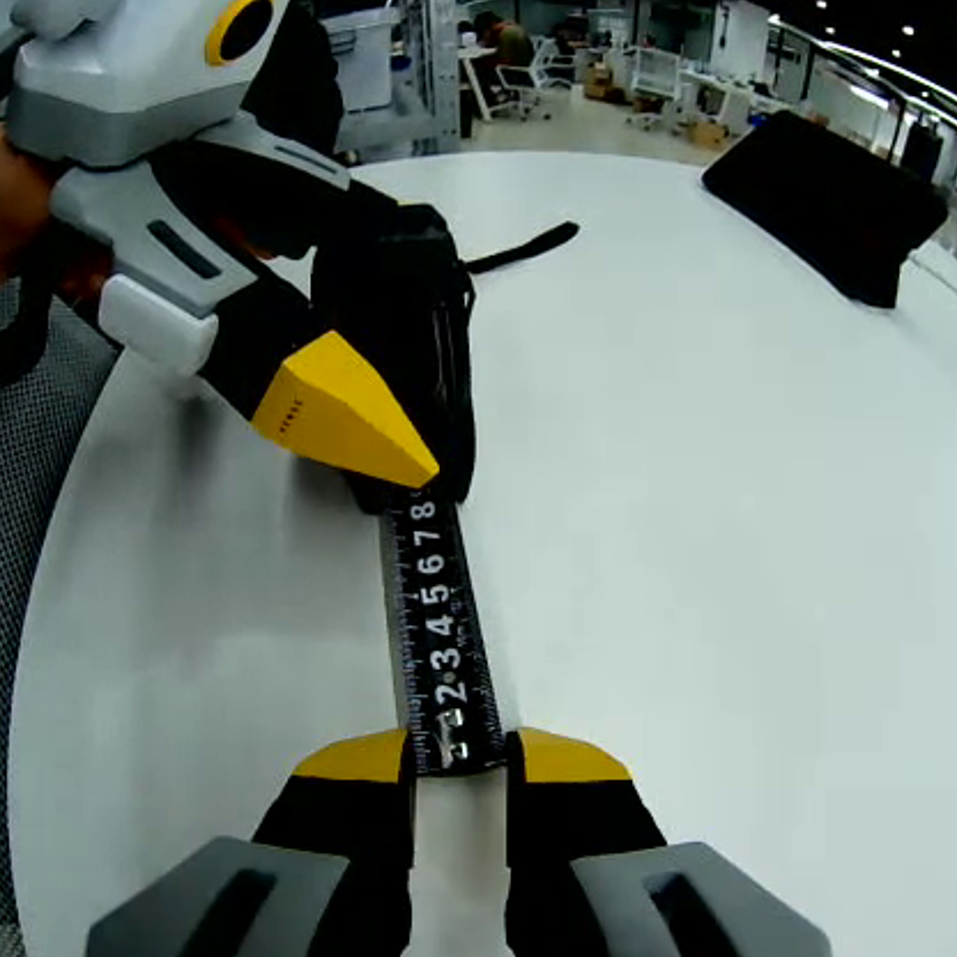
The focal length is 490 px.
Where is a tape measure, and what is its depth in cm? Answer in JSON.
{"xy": [454, 728], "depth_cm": 10.6}
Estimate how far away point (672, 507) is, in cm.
16.4
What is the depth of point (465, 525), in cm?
16.4
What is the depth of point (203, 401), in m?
0.21
